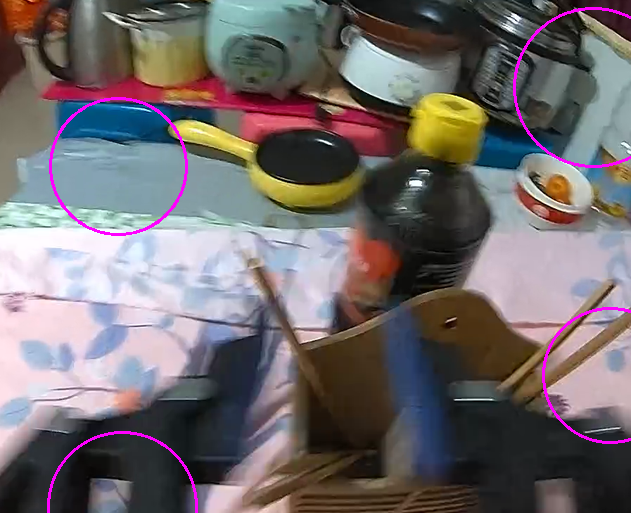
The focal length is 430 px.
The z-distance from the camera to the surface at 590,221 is 54.4 centimetres.
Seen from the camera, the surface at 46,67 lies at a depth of 69.1 centimetres.
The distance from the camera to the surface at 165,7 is 67.2 centimetres.
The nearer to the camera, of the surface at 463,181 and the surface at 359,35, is the surface at 463,181.
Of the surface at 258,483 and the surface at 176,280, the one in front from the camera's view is the surface at 258,483.
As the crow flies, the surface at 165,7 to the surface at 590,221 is 81.2 centimetres.
